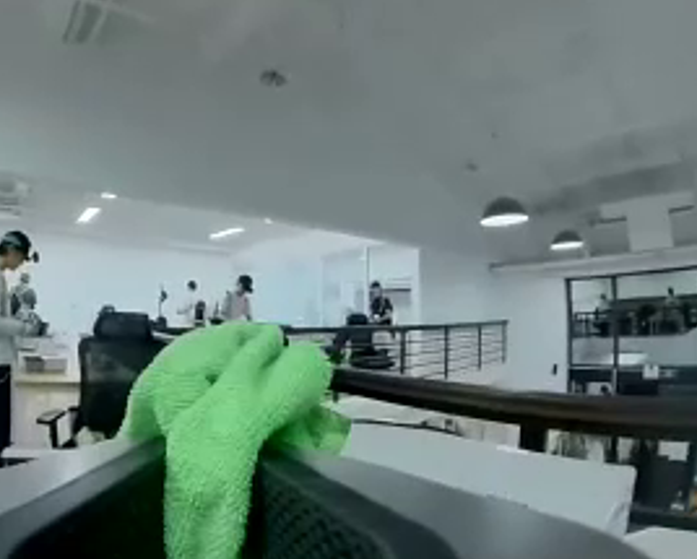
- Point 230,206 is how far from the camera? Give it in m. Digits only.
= 3.35
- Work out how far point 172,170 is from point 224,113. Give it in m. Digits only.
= 0.73
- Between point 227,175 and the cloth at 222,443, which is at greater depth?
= point 227,175
